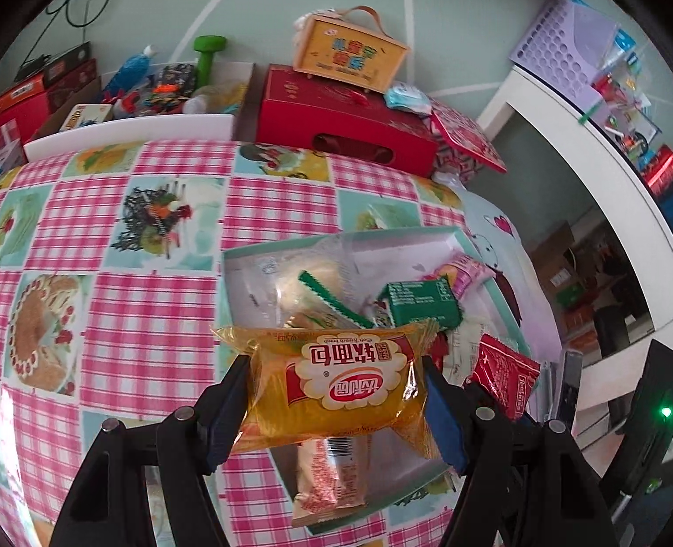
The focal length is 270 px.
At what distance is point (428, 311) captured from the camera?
0.212 m

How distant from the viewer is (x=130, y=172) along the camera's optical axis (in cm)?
23.6

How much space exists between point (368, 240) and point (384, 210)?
2.88 inches

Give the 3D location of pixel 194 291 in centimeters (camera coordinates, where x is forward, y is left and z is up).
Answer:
(21.5, 12.5, -1.5)

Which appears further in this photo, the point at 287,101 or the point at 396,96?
the point at 396,96

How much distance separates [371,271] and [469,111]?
0.696 m

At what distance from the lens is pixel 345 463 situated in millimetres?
140

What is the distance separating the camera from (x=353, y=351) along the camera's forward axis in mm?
102

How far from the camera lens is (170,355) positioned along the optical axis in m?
0.180

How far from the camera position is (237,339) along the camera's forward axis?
0.334ft

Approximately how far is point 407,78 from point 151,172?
62.9cm

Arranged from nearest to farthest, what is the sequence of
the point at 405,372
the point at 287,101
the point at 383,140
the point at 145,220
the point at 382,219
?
the point at 405,372 → the point at 145,220 → the point at 382,219 → the point at 287,101 → the point at 383,140

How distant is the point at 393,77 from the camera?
1.515ft

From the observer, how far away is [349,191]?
0.329m

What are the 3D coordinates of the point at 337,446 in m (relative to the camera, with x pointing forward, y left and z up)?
(0.145, -0.001, -0.108)

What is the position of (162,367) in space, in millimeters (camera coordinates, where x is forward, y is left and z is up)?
(172, 138, -72)

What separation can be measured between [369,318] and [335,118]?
0.341 m

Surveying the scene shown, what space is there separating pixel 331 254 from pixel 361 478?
168 mm

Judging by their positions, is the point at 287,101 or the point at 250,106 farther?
the point at 250,106

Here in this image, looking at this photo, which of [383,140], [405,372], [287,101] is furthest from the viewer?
[383,140]

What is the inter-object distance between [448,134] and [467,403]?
528mm

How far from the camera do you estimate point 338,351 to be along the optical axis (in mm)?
101

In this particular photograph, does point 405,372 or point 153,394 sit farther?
point 153,394
